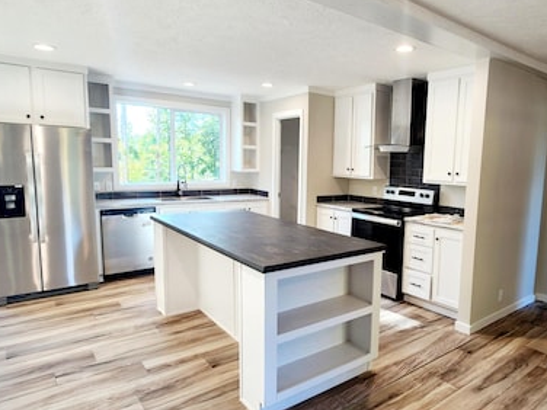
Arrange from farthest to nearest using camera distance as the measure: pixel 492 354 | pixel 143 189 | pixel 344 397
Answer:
1. pixel 143 189
2. pixel 492 354
3. pixel 344 397

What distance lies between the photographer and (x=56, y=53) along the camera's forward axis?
12.4ft

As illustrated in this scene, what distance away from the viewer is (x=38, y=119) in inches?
165

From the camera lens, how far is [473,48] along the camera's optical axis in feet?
8.63

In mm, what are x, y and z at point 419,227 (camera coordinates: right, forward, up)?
(1397, 3681, -216)

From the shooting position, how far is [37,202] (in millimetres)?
4093

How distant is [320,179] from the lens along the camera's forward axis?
5.06 m

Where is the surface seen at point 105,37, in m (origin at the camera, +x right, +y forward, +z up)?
(-1.21, 3.20, 1.24)

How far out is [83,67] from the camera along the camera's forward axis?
4.30 metres

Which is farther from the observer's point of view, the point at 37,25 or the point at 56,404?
the point at 37,25

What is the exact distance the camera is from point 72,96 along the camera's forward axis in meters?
4.30

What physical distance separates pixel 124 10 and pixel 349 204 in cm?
325

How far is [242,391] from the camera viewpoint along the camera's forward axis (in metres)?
2.38

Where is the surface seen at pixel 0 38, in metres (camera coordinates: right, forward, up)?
(-2.03, 3.42, 1.26)

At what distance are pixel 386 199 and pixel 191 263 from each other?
2.38 metres

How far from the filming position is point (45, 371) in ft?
9.33

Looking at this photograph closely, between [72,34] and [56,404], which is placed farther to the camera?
[72,34]

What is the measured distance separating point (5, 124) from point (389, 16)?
3.42 metres

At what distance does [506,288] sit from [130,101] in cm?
468

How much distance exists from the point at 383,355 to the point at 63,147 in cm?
344

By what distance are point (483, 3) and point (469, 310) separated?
2.31m

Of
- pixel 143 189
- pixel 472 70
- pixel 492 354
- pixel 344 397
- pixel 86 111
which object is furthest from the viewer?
pixel 143 189
